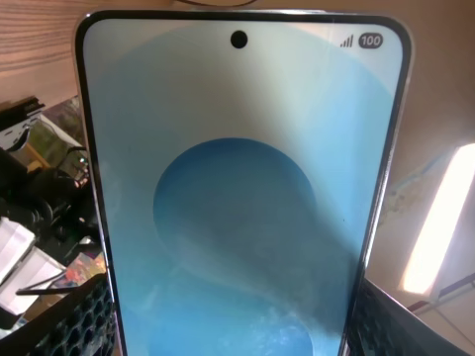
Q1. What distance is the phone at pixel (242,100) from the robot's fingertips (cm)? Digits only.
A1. 5.7

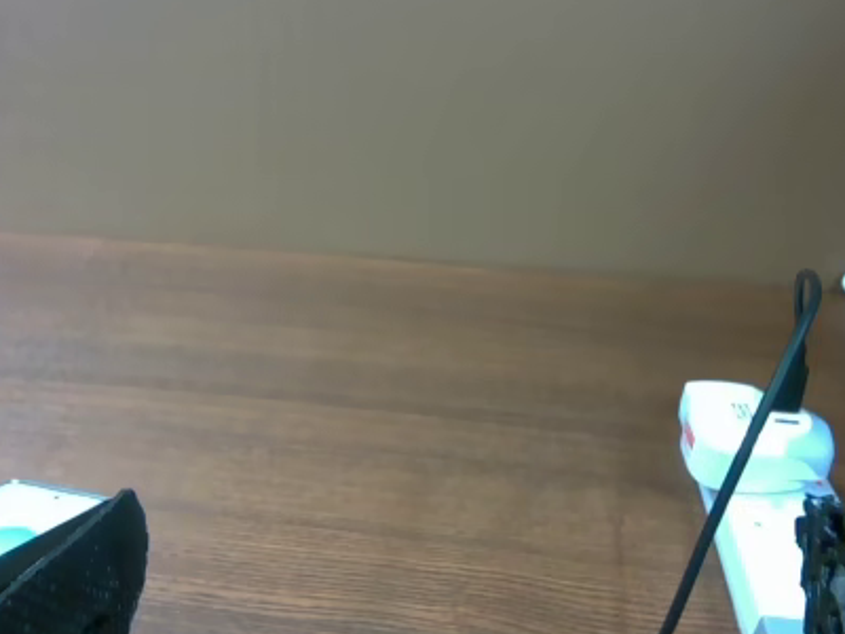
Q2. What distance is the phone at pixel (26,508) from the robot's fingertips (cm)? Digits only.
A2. 33.3

